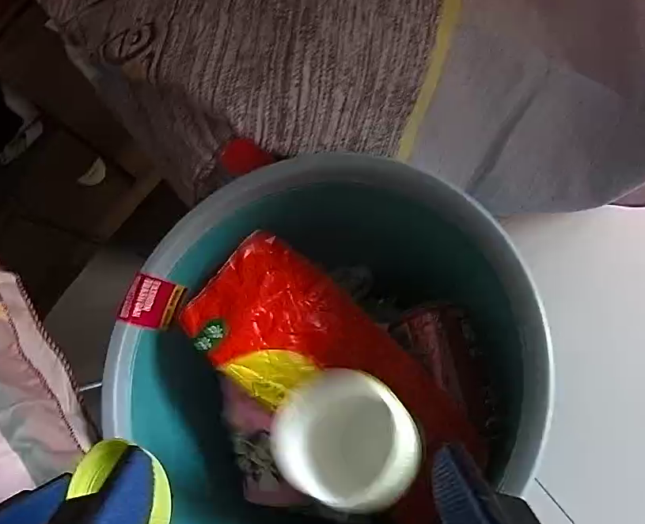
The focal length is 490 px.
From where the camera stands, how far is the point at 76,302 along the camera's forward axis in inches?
29.72

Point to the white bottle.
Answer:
(347,449)

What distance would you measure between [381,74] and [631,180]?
224 mm

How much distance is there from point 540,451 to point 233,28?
0.873 ft

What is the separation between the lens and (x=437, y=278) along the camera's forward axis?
0.292m

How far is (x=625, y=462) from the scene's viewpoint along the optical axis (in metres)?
0.480

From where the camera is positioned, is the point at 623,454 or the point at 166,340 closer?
the point at 166,340

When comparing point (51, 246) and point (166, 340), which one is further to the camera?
point (51, 246)

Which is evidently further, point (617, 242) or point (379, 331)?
point (617, 242)

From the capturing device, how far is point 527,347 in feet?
0.611

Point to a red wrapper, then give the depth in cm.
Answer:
(294, 313), 26.6 cm

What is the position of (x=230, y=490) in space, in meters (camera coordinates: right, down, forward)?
(-0.059, 0.147, 0.287)

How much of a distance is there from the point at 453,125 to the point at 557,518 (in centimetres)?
48.1

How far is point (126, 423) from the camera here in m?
0.248

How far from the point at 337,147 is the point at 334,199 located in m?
0.031

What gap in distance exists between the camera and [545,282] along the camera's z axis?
60.3 centimetres

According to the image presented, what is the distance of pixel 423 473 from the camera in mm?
242

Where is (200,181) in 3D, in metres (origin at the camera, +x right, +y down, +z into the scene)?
(-0.072, -0.049, 0.284)

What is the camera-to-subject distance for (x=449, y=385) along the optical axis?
282mm
